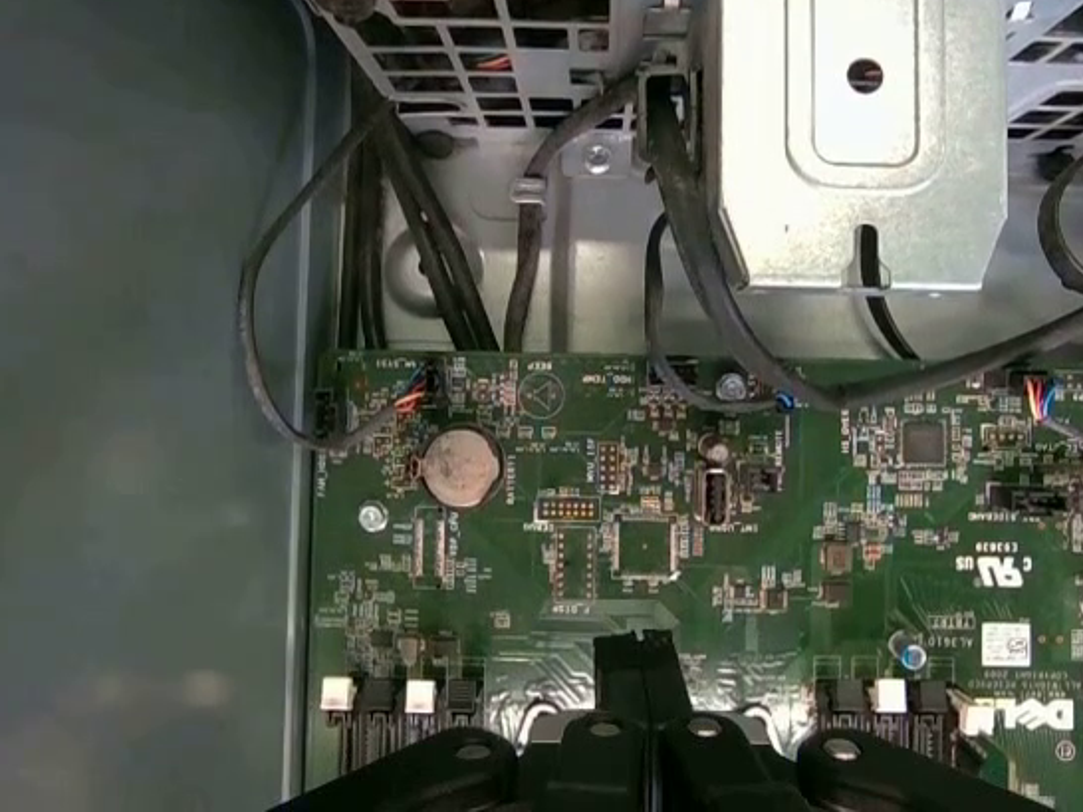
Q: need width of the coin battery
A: About 2.2 centimeters.
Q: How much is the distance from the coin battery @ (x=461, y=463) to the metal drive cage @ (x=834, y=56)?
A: About 13.0 centimeters.
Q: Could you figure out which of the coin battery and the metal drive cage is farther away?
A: The coin battery.
